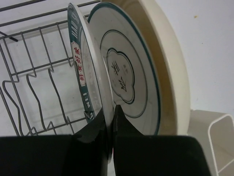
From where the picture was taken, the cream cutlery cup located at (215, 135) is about 19 centimeters away.
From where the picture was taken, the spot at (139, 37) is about 11 centimeters away.
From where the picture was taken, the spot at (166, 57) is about 9 centimeters away.
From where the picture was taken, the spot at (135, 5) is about 10 centimeters away.
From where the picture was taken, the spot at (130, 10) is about 11 centimeters away.
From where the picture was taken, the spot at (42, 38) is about 26 centimeters away.
